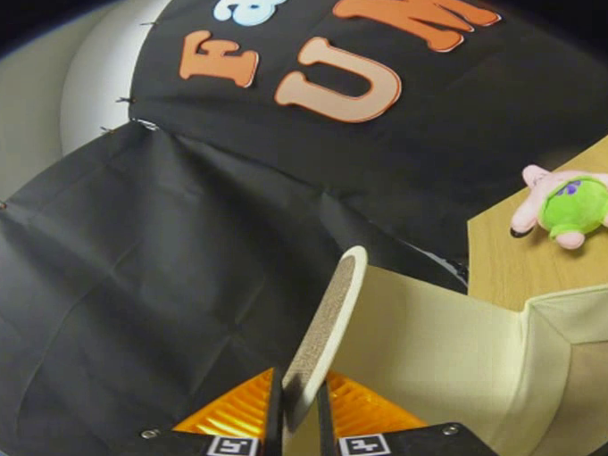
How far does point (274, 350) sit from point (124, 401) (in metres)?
0.40

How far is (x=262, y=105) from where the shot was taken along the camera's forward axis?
2.412ft

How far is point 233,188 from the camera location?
0.88 metres

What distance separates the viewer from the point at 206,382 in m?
0.54

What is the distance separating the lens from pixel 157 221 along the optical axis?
0.73 meters

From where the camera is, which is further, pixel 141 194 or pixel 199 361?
pixel 141 194

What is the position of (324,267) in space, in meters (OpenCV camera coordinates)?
(0.060, 0.129, 0.835)

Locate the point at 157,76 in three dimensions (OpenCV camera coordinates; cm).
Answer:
(-45.7, -58.7, 73.5)

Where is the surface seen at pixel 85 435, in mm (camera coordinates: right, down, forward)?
(-511, 510, 345)

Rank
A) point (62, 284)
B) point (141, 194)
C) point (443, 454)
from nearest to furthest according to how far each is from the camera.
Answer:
point (443, 454)
point (62, 284)
point (141, 194)

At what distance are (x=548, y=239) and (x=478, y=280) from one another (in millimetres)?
175

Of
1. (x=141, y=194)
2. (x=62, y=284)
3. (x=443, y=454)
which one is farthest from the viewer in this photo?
(x=141, y=194)

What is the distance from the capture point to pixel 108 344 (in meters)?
0.50

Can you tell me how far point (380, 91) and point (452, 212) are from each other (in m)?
0.43

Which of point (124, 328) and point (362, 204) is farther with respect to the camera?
point (362, 204)

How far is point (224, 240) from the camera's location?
75.9 centimetres

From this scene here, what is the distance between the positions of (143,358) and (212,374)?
6.57 inches

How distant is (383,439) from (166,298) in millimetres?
677

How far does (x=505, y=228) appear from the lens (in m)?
0.49

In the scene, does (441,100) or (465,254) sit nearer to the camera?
(441,100)

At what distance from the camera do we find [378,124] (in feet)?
2.16

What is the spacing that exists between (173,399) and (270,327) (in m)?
0.32

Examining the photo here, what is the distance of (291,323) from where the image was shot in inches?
27.66
